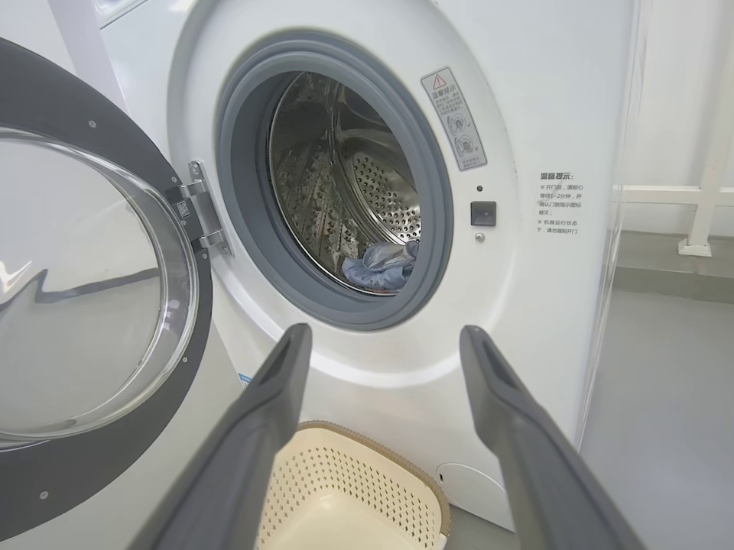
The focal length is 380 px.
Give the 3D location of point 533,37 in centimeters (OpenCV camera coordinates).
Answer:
(10.5, -15.1, 24.5)

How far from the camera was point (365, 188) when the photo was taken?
2.735 feet

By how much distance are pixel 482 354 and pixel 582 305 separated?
25.2 cm

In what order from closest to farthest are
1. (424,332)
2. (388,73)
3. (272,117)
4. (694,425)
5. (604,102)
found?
(604,102)
(388,73)
(424,332)
(272,117)
(694,425)

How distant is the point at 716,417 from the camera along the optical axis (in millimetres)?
611

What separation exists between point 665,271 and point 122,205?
117.7cm

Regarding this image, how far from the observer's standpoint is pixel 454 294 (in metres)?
0.385

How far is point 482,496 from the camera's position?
1.552 ft

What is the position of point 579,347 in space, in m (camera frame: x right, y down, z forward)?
(0.180, 0.062, 0.312)

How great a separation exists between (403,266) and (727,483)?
0.582m

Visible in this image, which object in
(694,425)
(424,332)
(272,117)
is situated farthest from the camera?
(694,425)

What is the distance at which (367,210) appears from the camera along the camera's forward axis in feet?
2.789

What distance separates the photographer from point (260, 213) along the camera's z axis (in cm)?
55.5

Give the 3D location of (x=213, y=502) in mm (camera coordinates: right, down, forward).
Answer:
(-25, 37, 58)

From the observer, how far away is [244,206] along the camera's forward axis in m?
0.529

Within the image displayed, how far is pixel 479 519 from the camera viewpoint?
51.5cm

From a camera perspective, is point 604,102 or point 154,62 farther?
point 154,62

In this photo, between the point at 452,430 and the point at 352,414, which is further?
the point at 352,414

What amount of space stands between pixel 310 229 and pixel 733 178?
44.35 inches

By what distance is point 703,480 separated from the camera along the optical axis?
51.4 cm

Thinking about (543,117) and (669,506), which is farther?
(669,506)

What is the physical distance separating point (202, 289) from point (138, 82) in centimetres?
28.0

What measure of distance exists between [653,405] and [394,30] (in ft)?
2.481
